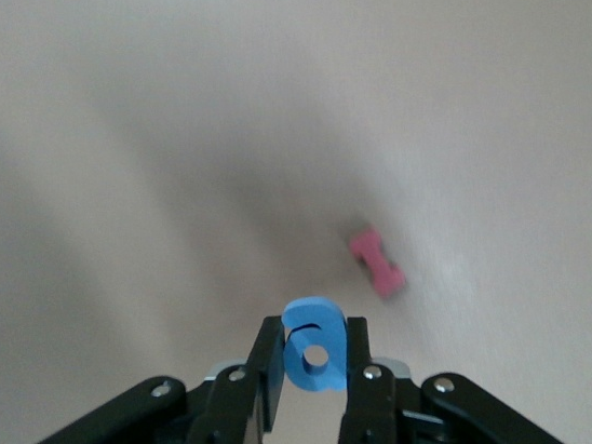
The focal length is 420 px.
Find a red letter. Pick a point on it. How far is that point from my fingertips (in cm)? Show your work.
Where the fingertips would meet: at (315, 338), depth ≈ 16.4 cm
Red letter: at (377, 263), depth ≈ 21.1 cm
Forward = object depth - fingertip depth = 21.1 - 16.4 = 4.7 cm
Right of the fingertips ≈ 2.8 cm
Down from the fingertips ≈ -2.1 cm
Straight-line distance = sqrt(forward^2 + right^2 + down^2) = sqrt(4.7^2 + 2.8^2 + (-2.1)^2) = 5.9 cm
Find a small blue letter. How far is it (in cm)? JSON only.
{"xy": [315, 345], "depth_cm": 14.5}
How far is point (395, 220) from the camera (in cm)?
21.7
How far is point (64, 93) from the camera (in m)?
0.221
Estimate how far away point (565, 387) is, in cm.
21.3
